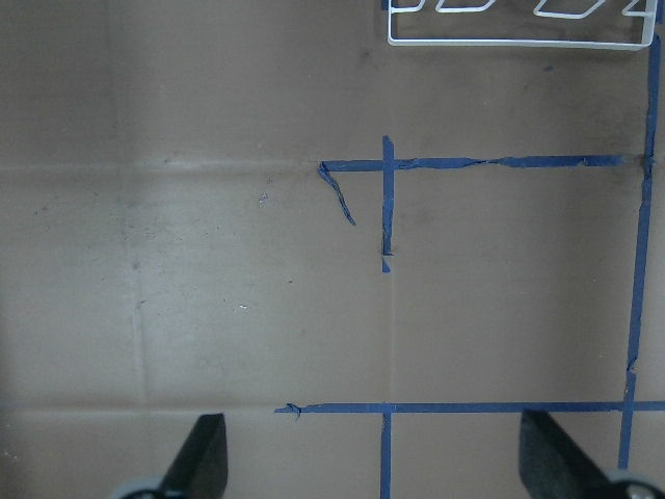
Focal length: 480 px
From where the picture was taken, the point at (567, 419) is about 19.0 inches away.
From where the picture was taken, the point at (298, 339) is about 18.8 inches away.
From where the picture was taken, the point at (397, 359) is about 18.8 inches away.
